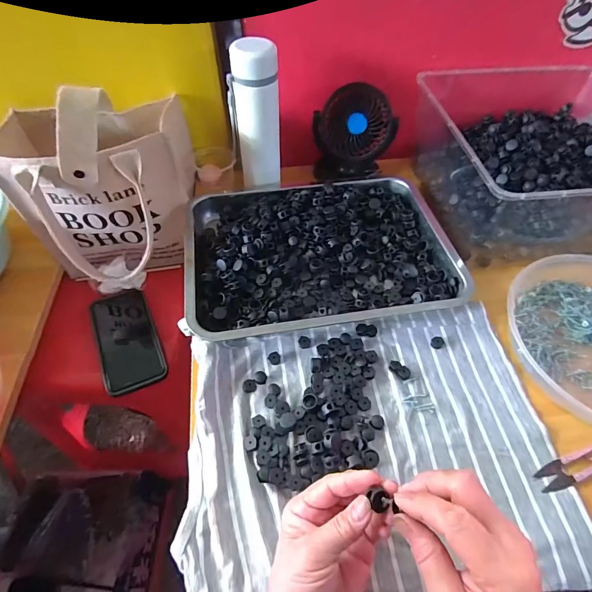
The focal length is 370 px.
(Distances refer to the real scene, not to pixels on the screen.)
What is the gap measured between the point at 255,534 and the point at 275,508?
2.6 cm

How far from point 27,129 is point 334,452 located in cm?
57.2

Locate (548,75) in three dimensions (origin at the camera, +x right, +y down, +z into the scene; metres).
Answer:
(0.399, -0.348, 0.581)

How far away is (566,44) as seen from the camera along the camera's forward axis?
54.3 cm

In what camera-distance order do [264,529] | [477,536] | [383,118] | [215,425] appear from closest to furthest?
[477,536], [264,529], [215,425], [383,118]

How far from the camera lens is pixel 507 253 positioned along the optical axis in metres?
0.510

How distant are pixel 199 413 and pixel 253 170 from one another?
1.200ft

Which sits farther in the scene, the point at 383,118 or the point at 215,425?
the point at 383,118

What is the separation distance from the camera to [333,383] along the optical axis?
1.319ft

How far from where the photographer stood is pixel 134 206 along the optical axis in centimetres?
49.8

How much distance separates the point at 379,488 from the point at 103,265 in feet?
1.656

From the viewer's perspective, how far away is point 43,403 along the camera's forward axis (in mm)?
580

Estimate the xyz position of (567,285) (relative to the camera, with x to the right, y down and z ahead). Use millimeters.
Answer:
(350, -14, 475)

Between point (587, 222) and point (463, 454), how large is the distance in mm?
380

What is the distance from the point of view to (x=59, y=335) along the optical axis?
0.585 meters

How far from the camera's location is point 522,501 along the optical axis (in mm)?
343

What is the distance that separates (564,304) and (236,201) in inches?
18.26

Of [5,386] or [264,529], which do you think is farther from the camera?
[5,386]

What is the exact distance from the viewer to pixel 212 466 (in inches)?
13.90

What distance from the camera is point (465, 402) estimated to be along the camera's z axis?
0.396m

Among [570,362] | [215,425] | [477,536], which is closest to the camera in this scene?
[477,536]

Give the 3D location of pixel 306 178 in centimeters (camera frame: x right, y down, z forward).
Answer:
(1.9, -20.6, 64.3)

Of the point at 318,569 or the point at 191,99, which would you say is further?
the point at 191,99
